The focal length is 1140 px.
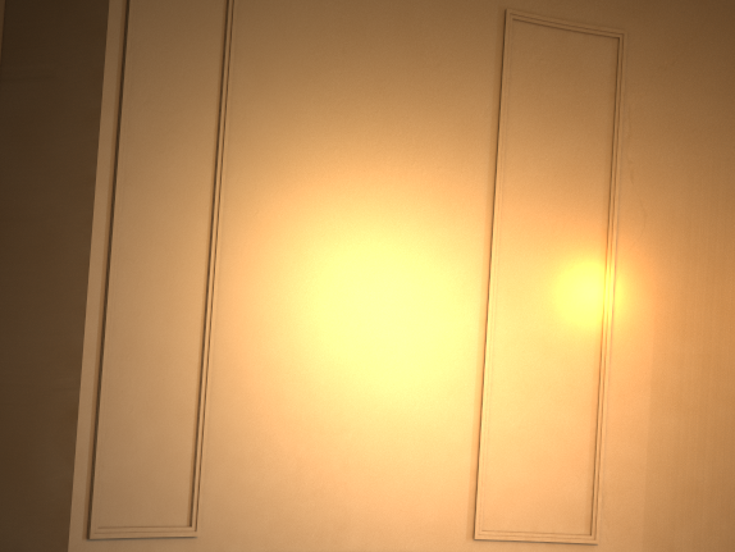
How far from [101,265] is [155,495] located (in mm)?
995

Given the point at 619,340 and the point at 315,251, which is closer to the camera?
the point at 315,251

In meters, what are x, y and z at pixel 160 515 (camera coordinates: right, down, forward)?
(-0.89, 1.03, 4.92)

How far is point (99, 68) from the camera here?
487 centimetres

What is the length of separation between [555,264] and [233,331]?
1844 mm

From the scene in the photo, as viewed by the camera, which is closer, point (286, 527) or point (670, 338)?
point (286, 527)

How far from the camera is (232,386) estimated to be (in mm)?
5237

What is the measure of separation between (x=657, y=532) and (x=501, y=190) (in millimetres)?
2024

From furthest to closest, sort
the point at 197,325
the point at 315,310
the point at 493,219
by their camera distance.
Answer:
the point at 493,219, the point at 315,310, the point at 197,325

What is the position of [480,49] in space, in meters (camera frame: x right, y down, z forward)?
(0.60, -1.19, 6.14)

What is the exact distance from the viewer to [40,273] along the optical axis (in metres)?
4.83

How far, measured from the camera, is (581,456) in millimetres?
5975

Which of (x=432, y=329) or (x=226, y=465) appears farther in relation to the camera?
(x=432, y=329)

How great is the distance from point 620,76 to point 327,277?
2.04 m

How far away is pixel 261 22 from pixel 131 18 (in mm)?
743

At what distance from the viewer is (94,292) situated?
15.6 ft

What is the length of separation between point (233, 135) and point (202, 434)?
1367mm

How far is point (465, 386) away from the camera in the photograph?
5.88 metres

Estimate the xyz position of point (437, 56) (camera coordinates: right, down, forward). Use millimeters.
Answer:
(368, -1123, 6042)

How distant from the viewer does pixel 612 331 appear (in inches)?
240

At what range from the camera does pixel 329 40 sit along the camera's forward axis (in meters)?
5.74

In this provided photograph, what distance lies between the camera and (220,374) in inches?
205

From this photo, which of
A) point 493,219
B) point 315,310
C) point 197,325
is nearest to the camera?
point 197,325
